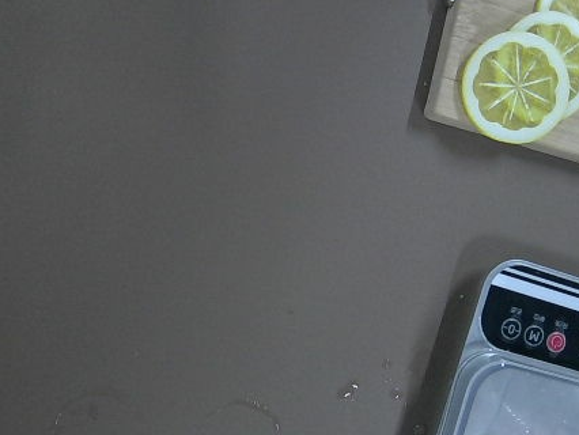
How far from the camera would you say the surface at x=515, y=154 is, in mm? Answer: The camera is 357 mm from the surface at x=515, y=154.
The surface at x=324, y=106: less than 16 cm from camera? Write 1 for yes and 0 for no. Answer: 0
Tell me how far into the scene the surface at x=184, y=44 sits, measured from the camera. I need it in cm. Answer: Estimated at 33.3 cm.
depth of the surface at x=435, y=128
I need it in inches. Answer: 13.8 in, roughly.
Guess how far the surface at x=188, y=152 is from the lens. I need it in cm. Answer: Looks like 33.5 cm.
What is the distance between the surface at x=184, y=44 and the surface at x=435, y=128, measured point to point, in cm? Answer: roughly 14.0 cm
